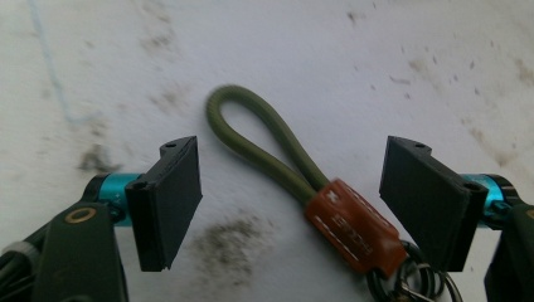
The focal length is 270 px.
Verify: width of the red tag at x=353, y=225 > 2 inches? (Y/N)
N

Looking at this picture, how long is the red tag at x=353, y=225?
Around 1.5 inches

